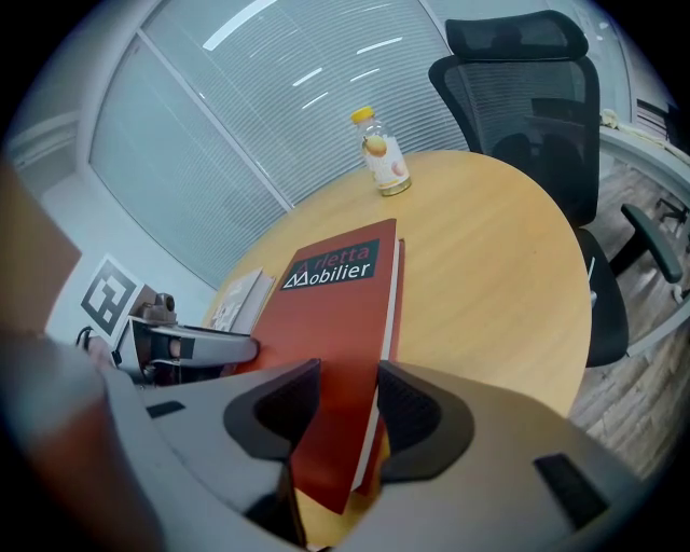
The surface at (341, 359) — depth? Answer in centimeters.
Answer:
About 11.5 cm from the camera.
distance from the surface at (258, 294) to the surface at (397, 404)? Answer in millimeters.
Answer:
292 mm
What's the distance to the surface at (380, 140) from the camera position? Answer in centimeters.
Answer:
I'd say 22.3 cm.
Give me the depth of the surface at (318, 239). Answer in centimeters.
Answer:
Estimated at 33.7 cm.
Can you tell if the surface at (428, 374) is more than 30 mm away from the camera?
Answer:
yes
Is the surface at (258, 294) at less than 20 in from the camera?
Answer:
yes
